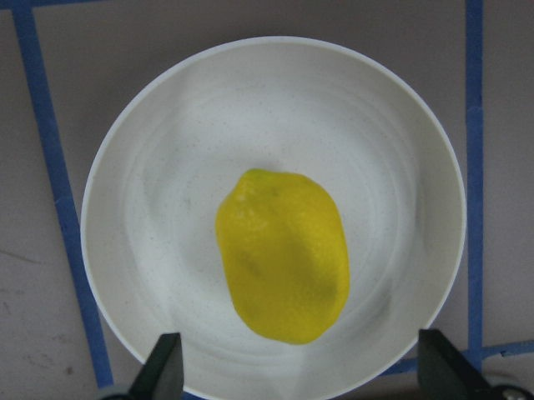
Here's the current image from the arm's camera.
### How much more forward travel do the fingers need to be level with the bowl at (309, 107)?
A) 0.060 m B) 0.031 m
A

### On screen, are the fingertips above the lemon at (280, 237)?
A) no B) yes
A

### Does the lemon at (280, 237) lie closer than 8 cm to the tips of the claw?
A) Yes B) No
A

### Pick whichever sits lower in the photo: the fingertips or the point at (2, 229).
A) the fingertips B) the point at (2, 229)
A

